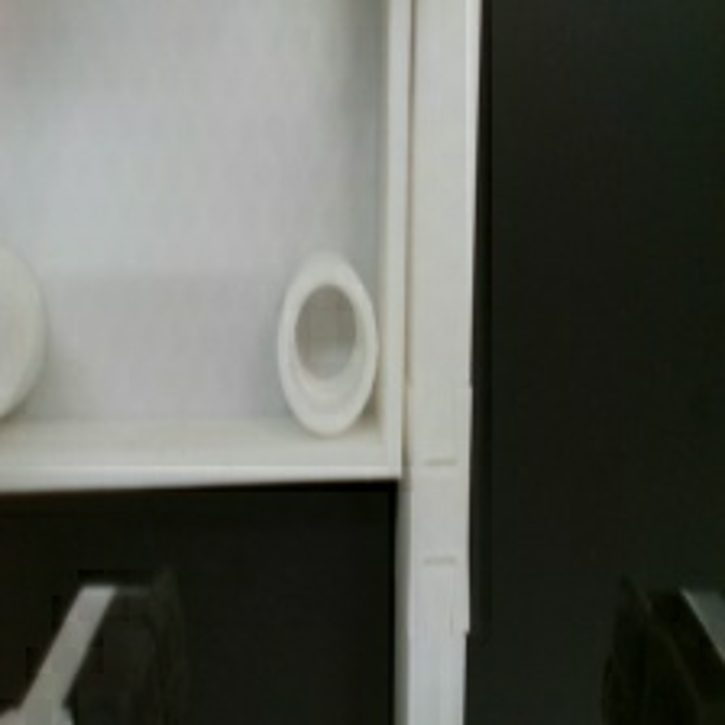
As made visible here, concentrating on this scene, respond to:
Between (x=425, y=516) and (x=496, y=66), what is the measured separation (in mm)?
98

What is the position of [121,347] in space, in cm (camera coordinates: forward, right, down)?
(18.5, -8.9, -0.2)

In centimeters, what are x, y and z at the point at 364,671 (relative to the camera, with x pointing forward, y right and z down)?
(21.0, -0.1, 7.3)

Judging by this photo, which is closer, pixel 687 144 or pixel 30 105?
pixel 30 105

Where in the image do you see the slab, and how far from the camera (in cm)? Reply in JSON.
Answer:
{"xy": [163, 195], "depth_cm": 18.2}

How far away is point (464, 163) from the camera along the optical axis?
16.5cm

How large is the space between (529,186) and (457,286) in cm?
4.9

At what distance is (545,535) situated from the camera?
212mm

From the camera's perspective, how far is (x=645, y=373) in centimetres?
21.0

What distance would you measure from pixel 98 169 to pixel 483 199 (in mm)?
139

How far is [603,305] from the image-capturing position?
0.674ft

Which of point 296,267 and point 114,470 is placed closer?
point 114,470

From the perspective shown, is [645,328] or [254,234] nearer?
[254,234]

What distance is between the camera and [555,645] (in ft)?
0.712

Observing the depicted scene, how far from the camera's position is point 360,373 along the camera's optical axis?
0.173 m

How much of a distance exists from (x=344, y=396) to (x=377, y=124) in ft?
0.188

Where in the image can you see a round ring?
(325, 341)

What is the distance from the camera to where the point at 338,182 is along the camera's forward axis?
18.7 centimetres

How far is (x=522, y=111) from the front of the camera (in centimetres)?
19.4
